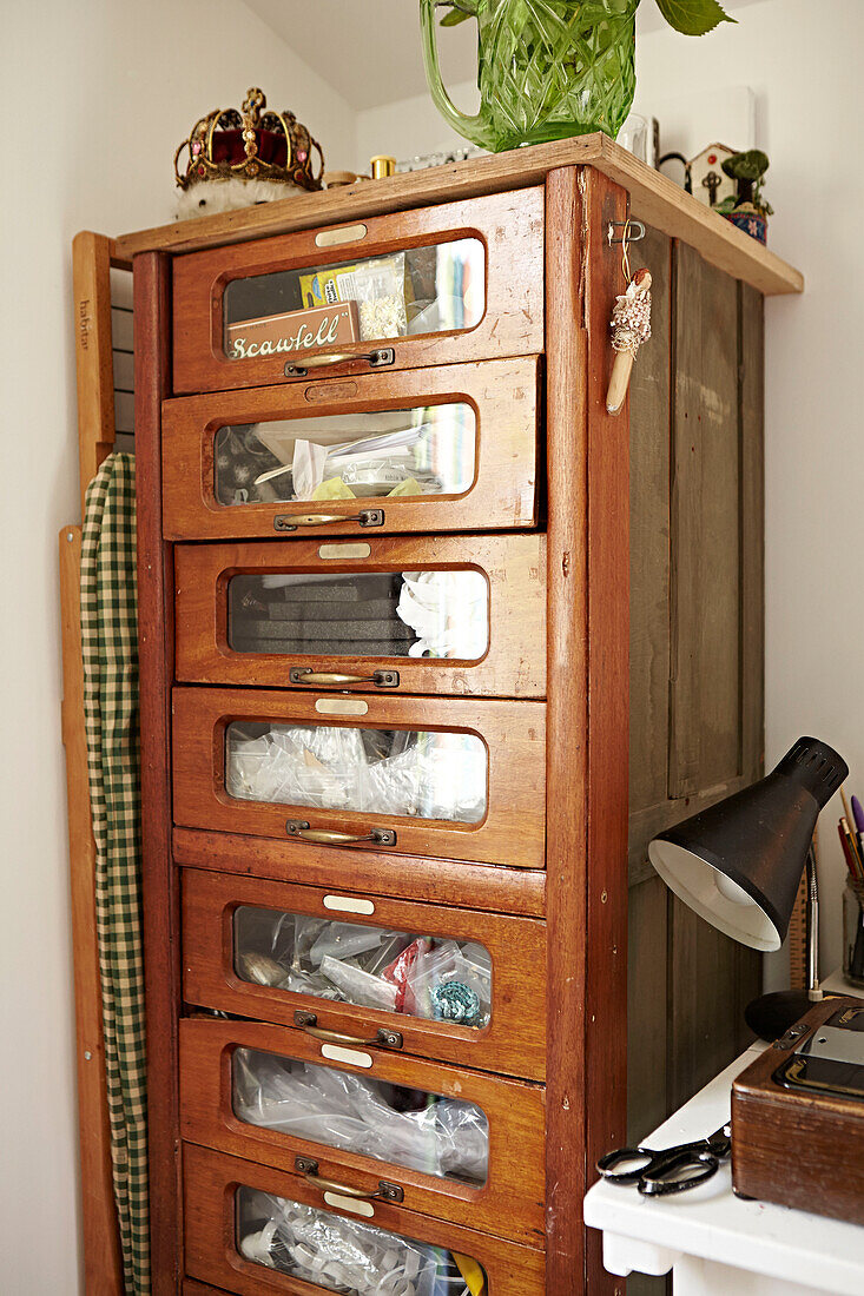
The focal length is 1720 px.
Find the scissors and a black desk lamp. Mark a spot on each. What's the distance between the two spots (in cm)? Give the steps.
Scissors: at (667, 1164), depth ≈ 159.6 cm
Black desk lamp: at (758, 867), depth ≈ 168.6 cm
Gap across the image ≈ 28.2 cm
Depth gap = 168.6 − 159.6 = 9.0 cm
Distance = √(gap across the image² + depth gap²) = √(28.2² + 9.0²) = 29.6 cm
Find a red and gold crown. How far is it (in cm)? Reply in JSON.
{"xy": [250, 146], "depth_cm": 201.6}
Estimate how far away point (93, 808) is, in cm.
208.3
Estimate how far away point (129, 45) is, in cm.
221.5
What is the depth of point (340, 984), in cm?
192.4
